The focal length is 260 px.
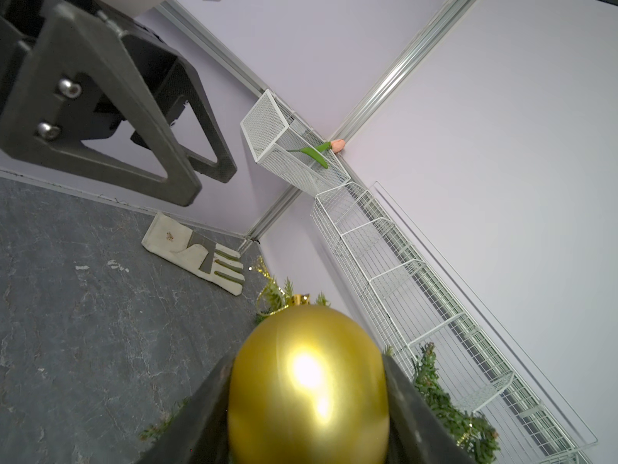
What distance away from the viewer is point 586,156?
454mm

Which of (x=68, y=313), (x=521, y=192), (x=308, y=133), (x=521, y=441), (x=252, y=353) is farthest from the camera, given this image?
(x=308, y=133)

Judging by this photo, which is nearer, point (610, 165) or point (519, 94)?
point (610, 165)

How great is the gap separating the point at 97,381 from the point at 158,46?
0.427 meters

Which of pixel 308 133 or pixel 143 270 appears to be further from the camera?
pixel 308 133

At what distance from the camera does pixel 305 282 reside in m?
0.760

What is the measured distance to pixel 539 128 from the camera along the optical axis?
50.4 centimetres

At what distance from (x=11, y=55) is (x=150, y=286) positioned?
50.1 cm

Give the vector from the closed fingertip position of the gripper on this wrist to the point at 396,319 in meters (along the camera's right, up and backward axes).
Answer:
(0.193, -0.130, -0.483)

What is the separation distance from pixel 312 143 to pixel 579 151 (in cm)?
55.7

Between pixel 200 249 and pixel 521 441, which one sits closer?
pixel 521 441

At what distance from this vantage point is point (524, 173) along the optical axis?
1.649 feet

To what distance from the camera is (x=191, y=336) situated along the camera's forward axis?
509 mm

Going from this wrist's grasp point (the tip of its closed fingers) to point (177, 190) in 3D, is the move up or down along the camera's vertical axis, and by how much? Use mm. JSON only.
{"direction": "up", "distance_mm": 66}

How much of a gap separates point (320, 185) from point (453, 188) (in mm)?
310

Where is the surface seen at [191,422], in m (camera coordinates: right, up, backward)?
(-0.029, -0.044, -0.065)

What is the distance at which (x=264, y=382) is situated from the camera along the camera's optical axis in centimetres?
7.0

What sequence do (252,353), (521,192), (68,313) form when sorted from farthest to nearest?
(521,192) → (68,313) → (252,353)

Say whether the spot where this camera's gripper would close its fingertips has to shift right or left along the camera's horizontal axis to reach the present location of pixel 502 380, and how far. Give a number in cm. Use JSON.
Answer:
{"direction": "right", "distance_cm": 32.1}

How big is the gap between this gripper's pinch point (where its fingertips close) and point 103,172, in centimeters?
11.5

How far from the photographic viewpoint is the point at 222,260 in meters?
0.704

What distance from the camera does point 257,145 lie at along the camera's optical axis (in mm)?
565

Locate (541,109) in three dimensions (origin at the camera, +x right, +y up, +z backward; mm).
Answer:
(450, 222, -509)

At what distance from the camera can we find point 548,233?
46.1cm

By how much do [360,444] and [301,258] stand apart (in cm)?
72.3

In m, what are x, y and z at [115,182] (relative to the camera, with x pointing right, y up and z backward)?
(-0.086, 0.020, -0.112)

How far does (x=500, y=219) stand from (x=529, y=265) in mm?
89
